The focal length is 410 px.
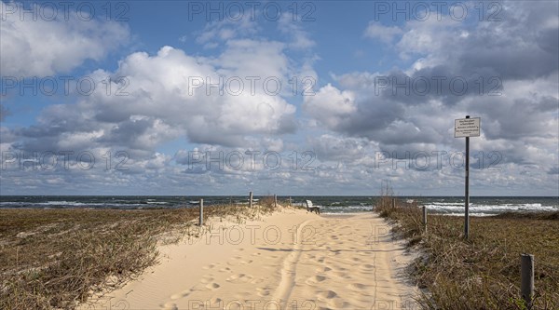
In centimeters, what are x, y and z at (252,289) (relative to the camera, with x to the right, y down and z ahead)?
(-48, 244, 745)

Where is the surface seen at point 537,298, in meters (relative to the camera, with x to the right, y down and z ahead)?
(3.18, 1.77, 5.10)

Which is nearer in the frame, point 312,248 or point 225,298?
point 225,298

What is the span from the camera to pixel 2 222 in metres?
25.5

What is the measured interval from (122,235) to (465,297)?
26.6 feet

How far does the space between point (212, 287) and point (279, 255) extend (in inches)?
132

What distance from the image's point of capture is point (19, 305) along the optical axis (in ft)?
18.8

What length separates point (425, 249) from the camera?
31.4 ft

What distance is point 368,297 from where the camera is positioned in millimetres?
6824

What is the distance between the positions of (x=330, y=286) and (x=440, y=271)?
196cm

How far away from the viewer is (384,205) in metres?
22.8

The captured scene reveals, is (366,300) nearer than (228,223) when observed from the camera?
Yes

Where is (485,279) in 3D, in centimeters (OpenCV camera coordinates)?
(319, 193, 639)

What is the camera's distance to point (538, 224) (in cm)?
2209

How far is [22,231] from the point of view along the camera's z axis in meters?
20.2

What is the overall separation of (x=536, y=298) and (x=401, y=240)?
22.9ft

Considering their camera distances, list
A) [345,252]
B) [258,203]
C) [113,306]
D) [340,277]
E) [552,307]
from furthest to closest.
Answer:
[258,203], [345,252], [340,277], [113,306], [552,307]

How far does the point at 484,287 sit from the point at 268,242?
846 cm

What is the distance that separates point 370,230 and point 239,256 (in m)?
6.57

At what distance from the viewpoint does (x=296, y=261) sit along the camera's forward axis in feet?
32.7

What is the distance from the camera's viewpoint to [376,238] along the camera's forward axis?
13.3 metres

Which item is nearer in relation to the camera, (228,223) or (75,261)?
(75,261)

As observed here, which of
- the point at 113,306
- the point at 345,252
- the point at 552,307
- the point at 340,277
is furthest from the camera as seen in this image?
the point at 345,252
